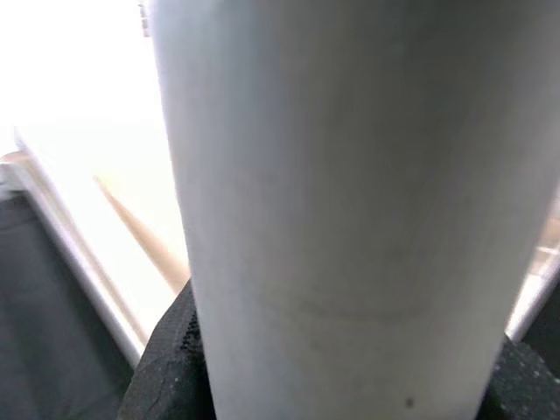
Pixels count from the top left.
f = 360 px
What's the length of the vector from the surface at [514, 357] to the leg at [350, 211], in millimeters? 50
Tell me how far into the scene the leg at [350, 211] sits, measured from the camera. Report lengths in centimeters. 4.2
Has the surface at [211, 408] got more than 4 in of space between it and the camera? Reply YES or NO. NO.
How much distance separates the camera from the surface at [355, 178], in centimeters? 4.1
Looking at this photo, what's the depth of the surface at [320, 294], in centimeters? 4.8
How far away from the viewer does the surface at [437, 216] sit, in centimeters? 4.2
